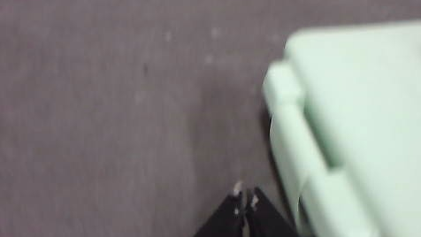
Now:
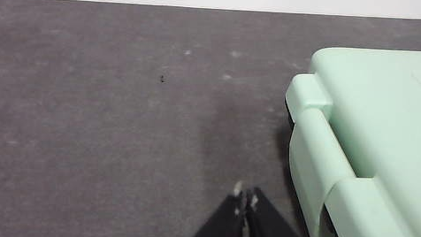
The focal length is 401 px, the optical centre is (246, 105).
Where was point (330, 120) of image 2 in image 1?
[304, 111]
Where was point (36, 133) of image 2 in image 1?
[32, 141]
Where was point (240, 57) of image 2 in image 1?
[220, 35]
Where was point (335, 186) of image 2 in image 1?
[308, 179]
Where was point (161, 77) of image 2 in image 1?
[144, 67]
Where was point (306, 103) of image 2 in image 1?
[281, 96]
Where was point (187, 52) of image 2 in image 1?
[168, 37]
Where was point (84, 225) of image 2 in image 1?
[88, 228]
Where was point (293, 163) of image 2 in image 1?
[274, 151]
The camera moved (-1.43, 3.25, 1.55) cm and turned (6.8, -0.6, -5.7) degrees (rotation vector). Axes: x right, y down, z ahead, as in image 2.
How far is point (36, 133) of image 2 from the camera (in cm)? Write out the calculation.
Same point in image 1: (32, 141)
Lens distortion: small
Without the rotation = (32, 141) rotated by (-6.8, 0.6, 5.7) degrees = (29, 168)
Parallax in y = 168 - 133 = 35 px
Pixels from centre = 168 - 105 = 63 px
Depth = (focal length · move down - pixels from centre · move ahead) / parallax = (401 · 3.25 - 63 · 1.55) / 35 = (1303.25 - 97.65) / 35 = 1205.6 / 35 = 34.4 cm
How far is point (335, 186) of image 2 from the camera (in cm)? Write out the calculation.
Same point in image 1: (308, 179)
Lens distortion: small
Without the rotation = (308, 179) rotated by (-6.8, 0.6, 5.7) degrees = (304, 236)
Parallax in y = 236 - 186 = 50 px
Pixels from centre = 236 - 105 = 131 px
Depth = (focal length · move down - pixels from centre · move ahead) / parallax = (401 · 3.25 - 131 · 1.55) / 50 = (1303.25 - 203.05) / 50 = 1100.2 / 50 = 22.0 cm
